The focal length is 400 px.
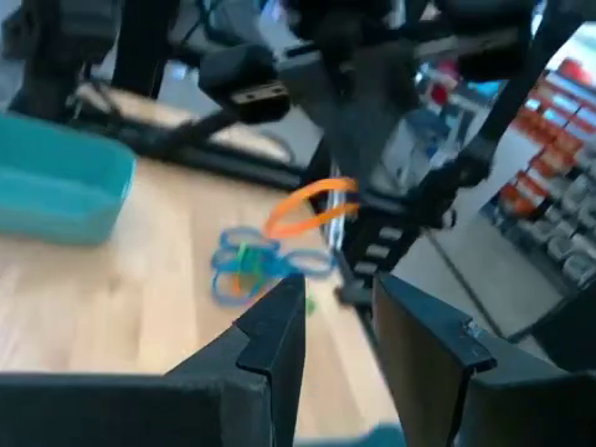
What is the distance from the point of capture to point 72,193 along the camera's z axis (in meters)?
0.413

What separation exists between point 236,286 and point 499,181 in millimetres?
3688

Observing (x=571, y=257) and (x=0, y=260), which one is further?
(x=571, y=257)

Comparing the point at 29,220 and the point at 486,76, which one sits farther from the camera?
the point at 29,220

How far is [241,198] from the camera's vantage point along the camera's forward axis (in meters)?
0.546

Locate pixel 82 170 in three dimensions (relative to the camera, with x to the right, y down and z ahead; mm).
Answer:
(-221, -54, 413)

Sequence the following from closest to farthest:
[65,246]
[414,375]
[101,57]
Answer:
[414,375], [65,246], [101,57]

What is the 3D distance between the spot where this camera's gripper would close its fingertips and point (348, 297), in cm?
36.5

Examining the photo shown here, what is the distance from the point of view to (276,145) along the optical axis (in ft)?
2.327

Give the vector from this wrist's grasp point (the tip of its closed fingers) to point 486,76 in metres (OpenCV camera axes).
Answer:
(0.094, -0.102, 0.113)

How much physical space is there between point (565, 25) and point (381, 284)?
0.685 m

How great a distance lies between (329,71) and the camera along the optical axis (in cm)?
21.3

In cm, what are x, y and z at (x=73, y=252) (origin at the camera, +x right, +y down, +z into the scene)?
(-20.0, 2.6, 35.9)

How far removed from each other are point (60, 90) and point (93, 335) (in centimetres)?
29.9

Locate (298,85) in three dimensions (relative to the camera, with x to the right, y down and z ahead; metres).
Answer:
(0.000, -0.075, 0.219)

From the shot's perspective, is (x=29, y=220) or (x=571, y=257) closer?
(x=29, y=220)

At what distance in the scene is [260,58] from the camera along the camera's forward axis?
23.9 centimetres

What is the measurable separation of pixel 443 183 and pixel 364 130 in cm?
51.0

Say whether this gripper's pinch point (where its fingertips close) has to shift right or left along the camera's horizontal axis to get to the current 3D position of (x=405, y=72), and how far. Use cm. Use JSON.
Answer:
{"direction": "right", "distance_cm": 4.4}

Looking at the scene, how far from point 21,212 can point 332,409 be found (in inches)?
12.07

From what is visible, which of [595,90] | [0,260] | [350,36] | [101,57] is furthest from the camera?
[595,90]

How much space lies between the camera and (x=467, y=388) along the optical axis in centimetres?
5.9

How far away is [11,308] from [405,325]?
1.048 ft

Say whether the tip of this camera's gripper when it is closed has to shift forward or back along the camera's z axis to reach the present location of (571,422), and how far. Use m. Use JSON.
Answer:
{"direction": "back", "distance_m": 0.070}

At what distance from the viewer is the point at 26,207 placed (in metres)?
0.327

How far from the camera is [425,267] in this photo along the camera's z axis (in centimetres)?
236.0

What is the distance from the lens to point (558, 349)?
6.506ft
